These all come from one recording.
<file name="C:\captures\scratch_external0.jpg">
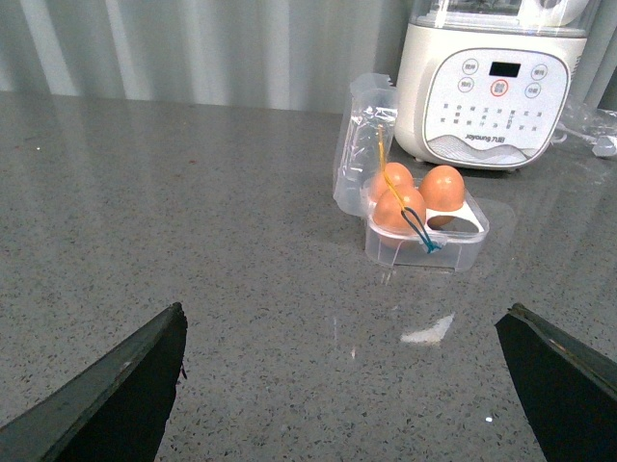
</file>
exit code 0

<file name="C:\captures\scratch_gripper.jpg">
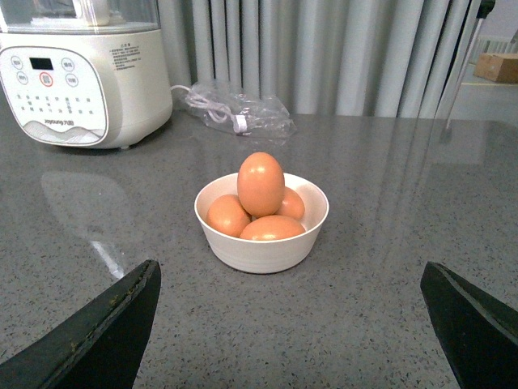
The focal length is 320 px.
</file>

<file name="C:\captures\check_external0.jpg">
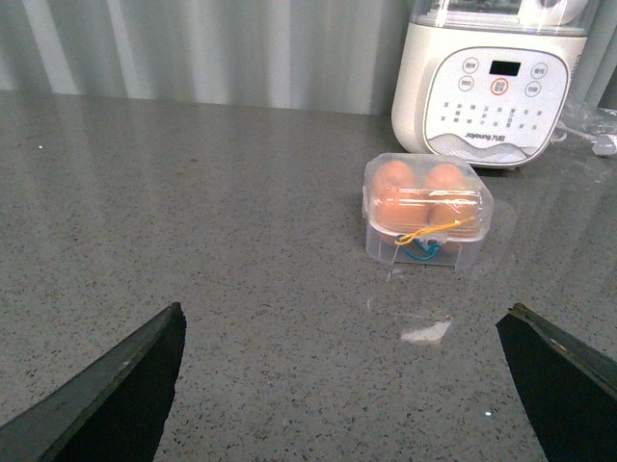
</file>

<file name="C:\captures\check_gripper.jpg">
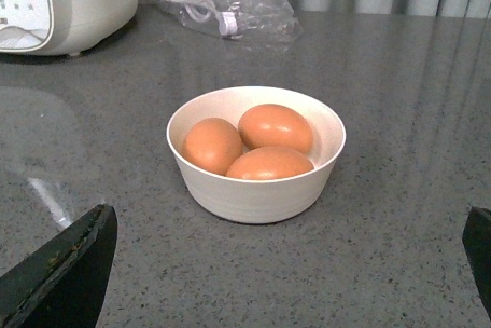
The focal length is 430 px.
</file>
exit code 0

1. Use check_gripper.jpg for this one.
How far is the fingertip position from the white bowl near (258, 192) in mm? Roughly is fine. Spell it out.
One hundred forty-four millimetres.
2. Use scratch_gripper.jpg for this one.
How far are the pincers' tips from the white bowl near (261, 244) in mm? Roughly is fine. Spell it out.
One hundred forty millimetres.
